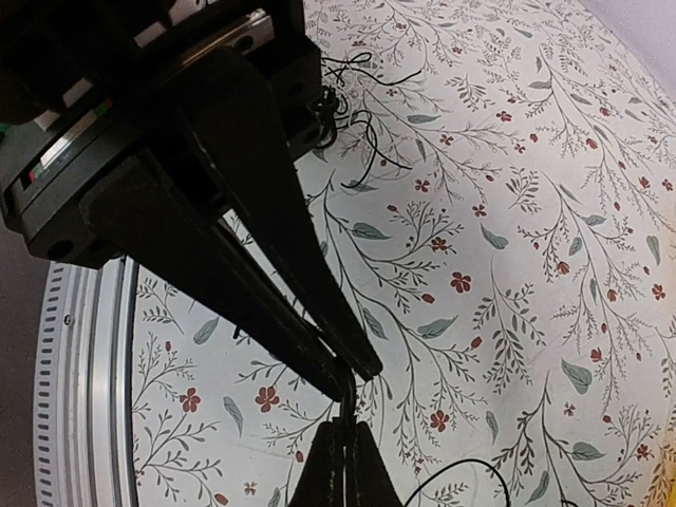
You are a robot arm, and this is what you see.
Let me check the distance from point [612, 218] to point [409, 310]. [m] Format: JSON

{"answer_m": 0.221}

Let me check the distance from point [594, 113] to point [75, 372]. [m] Format: JSON

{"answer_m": 0.615}

Let me check the distance from point [510, 223] to point [362, 13]. [m] Format: JSON

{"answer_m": 0.383}

Is it point [362, 13] or point [594, 113] that's closer to the camera? Format: JSON

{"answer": "point [594, 113]"}

